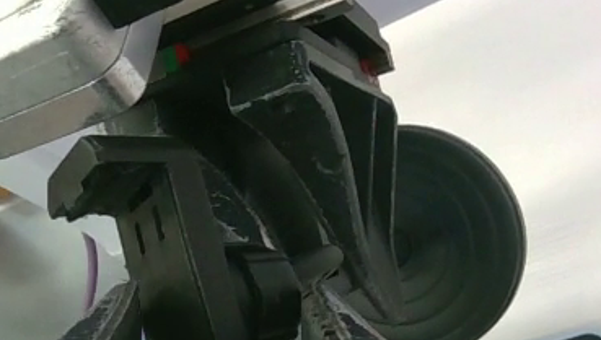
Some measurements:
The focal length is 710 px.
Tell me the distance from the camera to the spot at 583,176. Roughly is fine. 520 mm.
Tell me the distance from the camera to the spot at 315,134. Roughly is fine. 191 mm.
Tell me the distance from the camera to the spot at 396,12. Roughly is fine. 769 mm.
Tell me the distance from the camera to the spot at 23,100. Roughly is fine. 138 mm.
